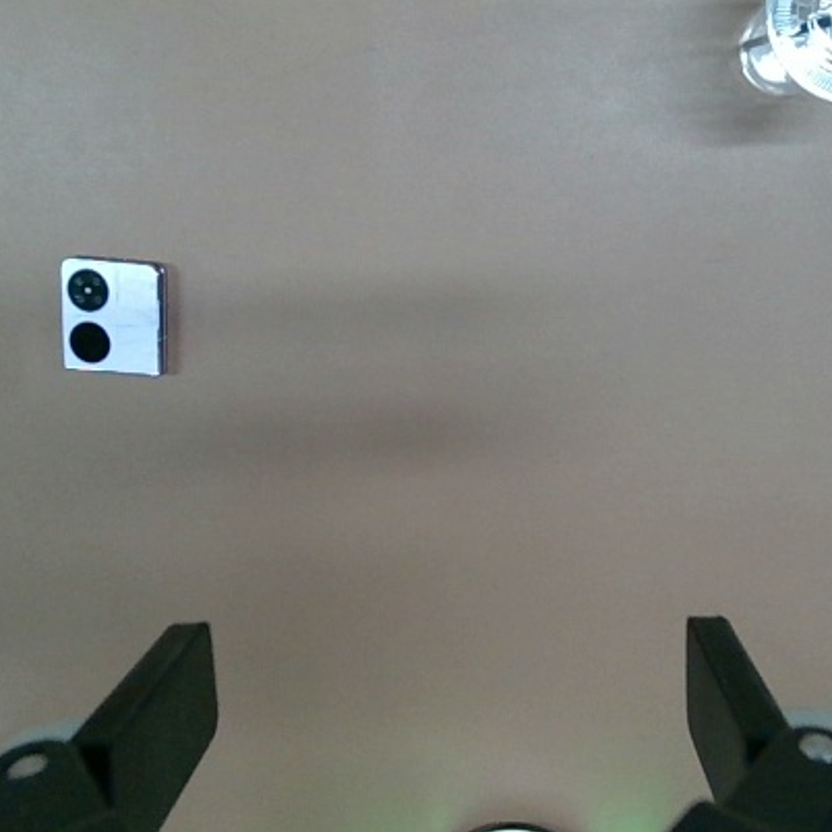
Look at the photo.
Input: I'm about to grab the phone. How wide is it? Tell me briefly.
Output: 0.079 meters wide.
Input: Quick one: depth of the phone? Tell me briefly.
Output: Around 0.590 meters.
